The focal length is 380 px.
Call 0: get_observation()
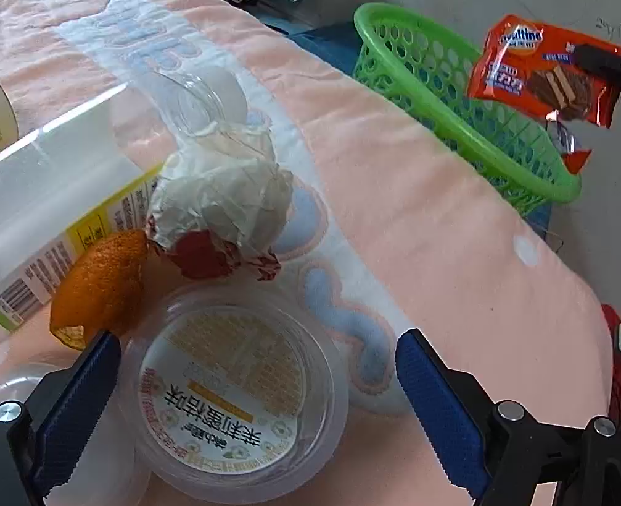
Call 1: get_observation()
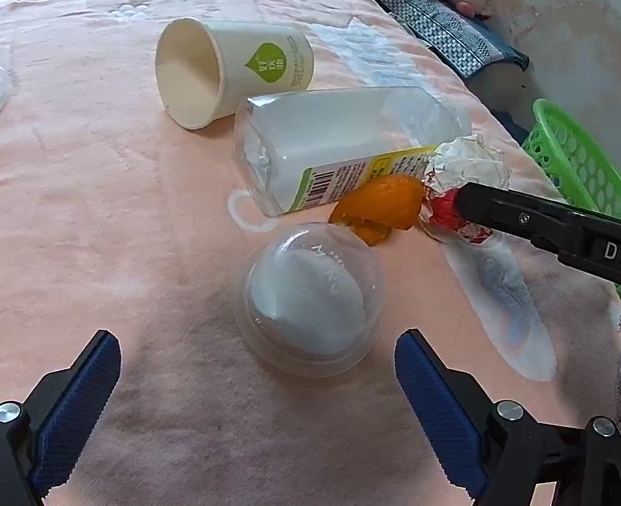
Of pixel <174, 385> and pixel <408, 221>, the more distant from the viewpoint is pixel <408, 221>.
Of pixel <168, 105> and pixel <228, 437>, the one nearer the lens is pixel <228, 437>.
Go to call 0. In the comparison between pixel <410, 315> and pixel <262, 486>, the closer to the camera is pixel <262, 486>.
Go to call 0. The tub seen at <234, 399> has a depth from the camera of eleven centimetres.
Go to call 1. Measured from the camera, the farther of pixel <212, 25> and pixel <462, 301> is pixel <462, 301>.
